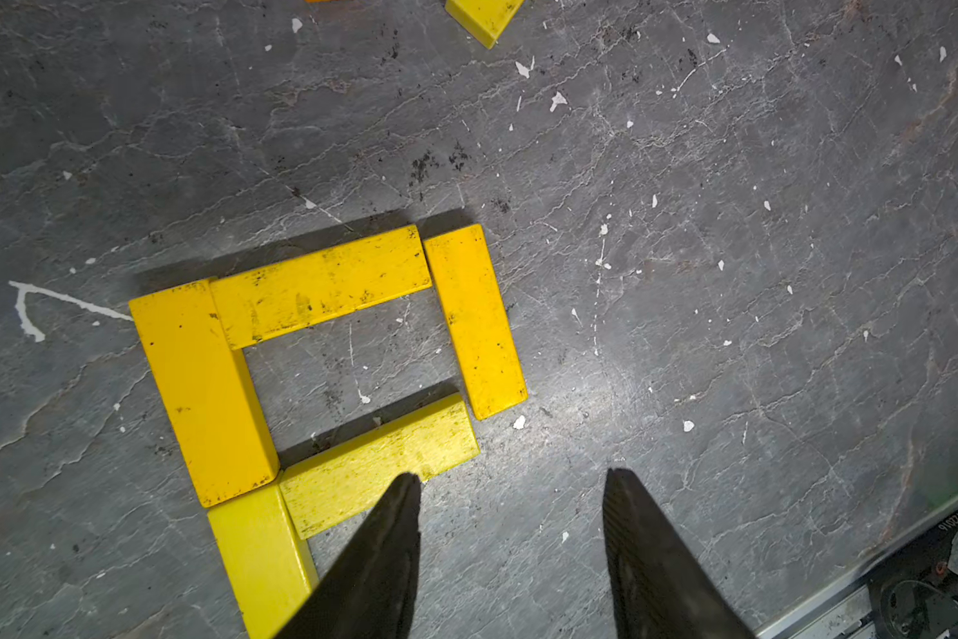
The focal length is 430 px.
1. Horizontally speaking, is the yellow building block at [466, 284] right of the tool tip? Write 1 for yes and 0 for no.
0
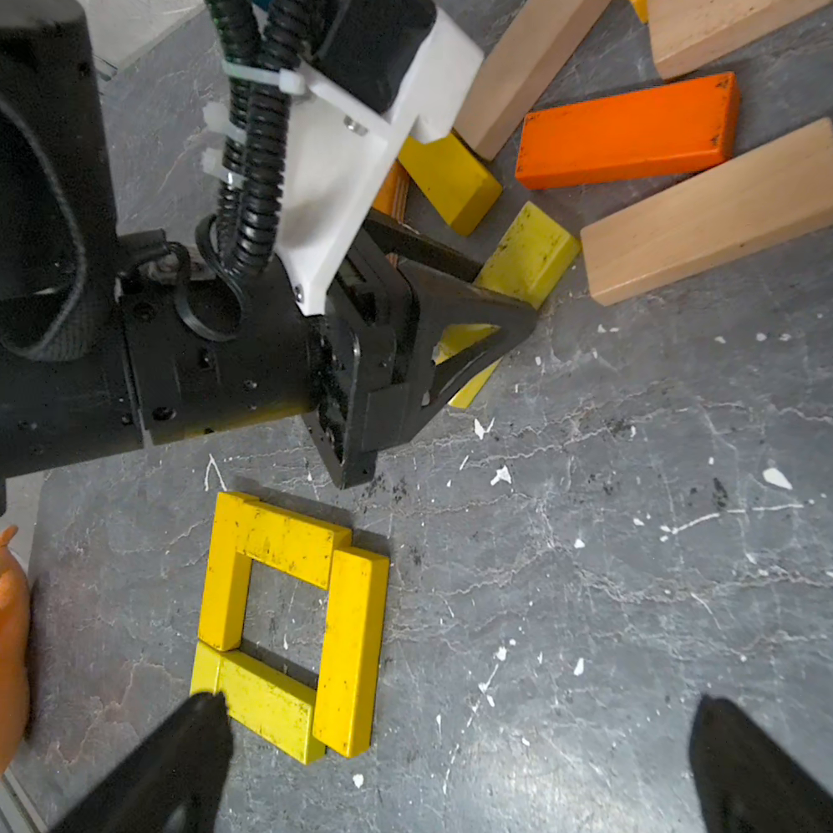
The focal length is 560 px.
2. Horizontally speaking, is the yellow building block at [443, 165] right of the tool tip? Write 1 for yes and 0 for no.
0
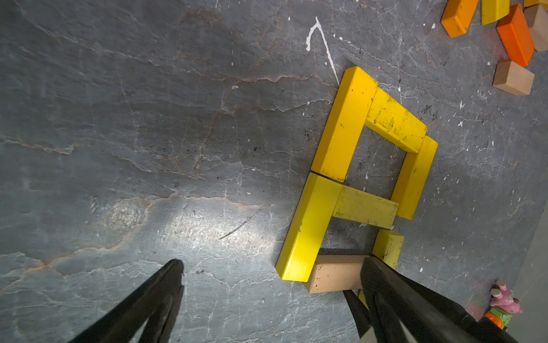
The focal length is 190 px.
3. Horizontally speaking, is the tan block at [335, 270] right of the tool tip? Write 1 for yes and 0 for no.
1
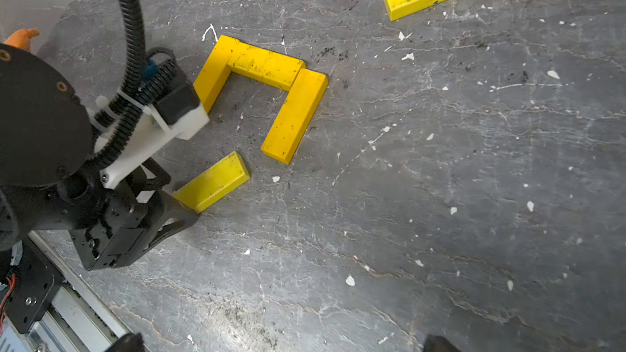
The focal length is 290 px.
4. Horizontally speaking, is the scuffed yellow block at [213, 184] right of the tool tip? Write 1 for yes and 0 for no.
0
